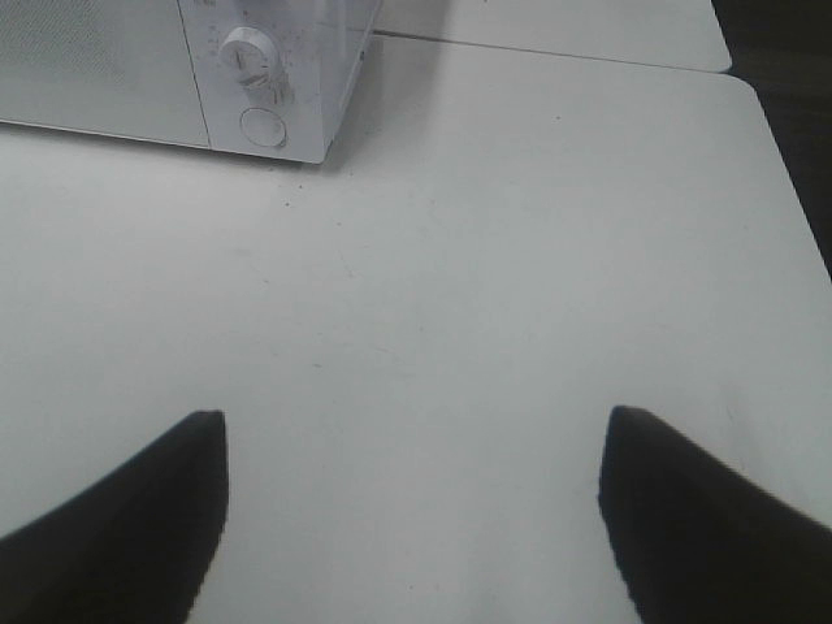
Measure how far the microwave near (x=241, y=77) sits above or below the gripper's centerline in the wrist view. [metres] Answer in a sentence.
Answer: Aligning the fingers with the microwave near (x=241, y=77), as seen in the wrist camera, takes a vertical move of 0.047 meters up.
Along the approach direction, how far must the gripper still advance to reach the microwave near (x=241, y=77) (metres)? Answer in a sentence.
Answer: The microwave near (x=241, y=77) lies ahead of the gripper tips, along the gripper axis, by 0.379 meters.
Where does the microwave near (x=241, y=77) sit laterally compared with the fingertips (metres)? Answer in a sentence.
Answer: The left/right displacement of the microwave near (x=241, y=77) relative to the tool tip is 0.114 meters left.
